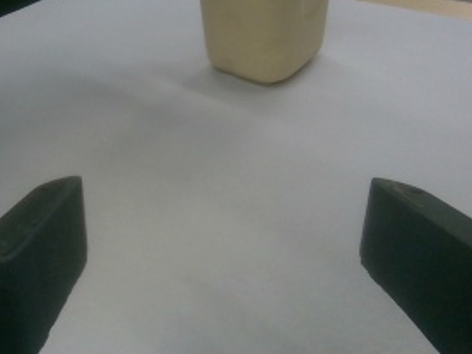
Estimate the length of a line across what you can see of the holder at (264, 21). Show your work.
Actual size ≈ 9.9 cm
Edge pixels: (204, 24), (325, 24)
Apparent size = 325 − 204 = 121 px
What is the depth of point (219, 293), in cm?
18.4
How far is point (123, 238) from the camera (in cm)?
21.6
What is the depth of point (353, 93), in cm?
28.8
